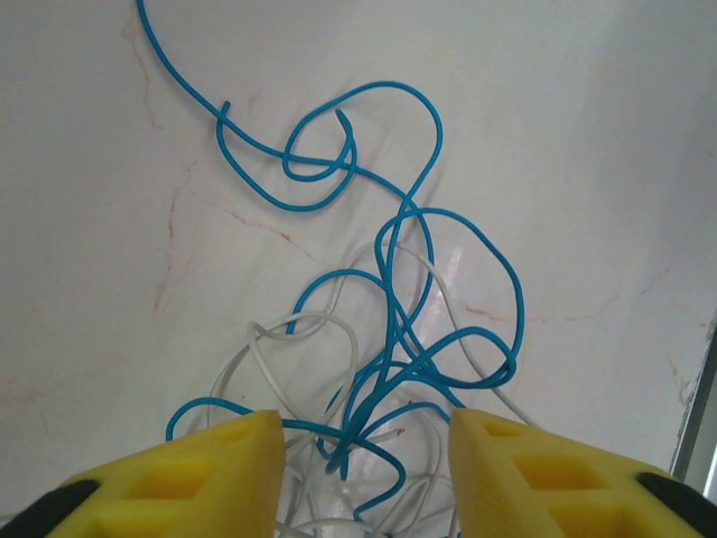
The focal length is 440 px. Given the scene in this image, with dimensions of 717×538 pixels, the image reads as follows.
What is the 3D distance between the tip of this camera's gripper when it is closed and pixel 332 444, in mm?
52

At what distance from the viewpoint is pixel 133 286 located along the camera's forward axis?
126 mm

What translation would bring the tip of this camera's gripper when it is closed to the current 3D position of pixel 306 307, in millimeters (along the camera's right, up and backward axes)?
(-19, 22, -49)

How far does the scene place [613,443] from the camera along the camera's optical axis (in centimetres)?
18.1

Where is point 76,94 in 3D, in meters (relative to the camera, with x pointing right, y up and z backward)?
(-0.080, 0.049, -0.124)

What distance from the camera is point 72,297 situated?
0.12m

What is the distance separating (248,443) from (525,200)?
14.1 cm

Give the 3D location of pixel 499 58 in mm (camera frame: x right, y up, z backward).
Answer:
(55, 83, -172)

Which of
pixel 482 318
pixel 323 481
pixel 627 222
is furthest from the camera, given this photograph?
pixel 627 222

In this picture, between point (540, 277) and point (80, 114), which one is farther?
point (540, 277)

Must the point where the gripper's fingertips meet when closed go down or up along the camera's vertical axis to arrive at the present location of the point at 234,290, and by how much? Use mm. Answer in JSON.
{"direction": "up", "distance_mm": 28}

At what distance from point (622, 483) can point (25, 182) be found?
150 mm

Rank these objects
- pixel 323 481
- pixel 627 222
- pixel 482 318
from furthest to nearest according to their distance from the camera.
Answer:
pixel 627 222
pixel 482 318
pixel 323 481

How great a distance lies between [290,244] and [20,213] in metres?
0.07

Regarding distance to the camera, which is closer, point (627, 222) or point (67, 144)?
point (67, 144)

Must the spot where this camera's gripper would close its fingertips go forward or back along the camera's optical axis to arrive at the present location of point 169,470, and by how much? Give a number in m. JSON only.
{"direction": "back", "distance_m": 0.022}

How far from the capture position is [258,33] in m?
0.14

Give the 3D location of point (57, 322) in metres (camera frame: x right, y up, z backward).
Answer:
(-0.083, -0.015, -0.120)

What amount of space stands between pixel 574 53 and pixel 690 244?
0.339 ft

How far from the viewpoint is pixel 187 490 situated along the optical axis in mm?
73

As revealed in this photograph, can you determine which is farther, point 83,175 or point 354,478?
point 354,478

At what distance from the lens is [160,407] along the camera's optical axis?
0.13 meters

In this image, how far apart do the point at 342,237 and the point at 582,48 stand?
0.449ft

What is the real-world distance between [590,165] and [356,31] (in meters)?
0.11

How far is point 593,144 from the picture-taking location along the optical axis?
0.19m

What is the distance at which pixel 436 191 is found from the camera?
160 millimetres

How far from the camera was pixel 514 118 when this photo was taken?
0.569 ft
